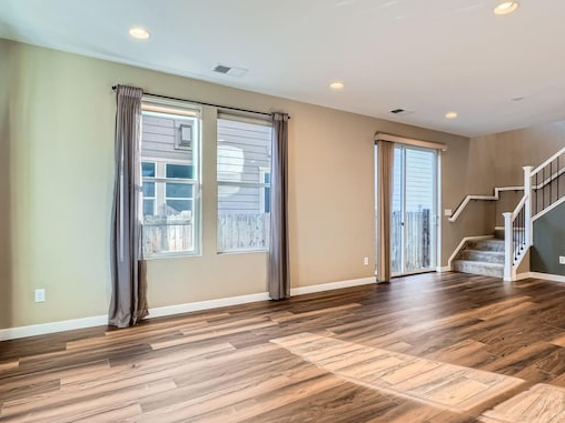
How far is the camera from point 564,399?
84.4 inches

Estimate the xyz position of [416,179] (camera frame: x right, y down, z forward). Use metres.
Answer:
(2.54, -0.61, 6.65)

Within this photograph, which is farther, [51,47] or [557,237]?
[557,237]

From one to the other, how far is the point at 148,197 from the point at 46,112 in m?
1.23

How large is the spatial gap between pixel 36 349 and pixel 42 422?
1.32 metres

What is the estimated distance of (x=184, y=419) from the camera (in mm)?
2071

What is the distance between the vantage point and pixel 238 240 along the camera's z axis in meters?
4.70

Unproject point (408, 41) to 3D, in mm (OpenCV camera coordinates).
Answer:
(1159, -1557, 3243)

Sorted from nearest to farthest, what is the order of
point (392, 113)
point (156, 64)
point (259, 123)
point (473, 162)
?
point (156, 64) < point (259, 123) < point (392, 113) < point (473, 162)

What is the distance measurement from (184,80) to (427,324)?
152 inches

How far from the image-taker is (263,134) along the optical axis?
489 centimetres

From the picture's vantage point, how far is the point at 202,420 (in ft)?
6.74

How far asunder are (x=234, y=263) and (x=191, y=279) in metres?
0.56

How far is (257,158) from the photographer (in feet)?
15.8

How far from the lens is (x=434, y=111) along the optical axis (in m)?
5.47

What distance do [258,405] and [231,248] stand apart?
260 cm

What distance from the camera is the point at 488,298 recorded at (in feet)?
15.7

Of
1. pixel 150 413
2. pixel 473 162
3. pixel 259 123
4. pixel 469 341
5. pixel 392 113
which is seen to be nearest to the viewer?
pixel 150 413

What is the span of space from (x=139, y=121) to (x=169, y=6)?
1410 millimetres

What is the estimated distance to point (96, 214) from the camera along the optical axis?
3.77m

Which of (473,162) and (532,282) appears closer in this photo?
(532,282)

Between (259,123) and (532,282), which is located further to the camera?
(532,282)

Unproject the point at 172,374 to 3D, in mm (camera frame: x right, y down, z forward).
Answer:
(-797, 1198, 2637)
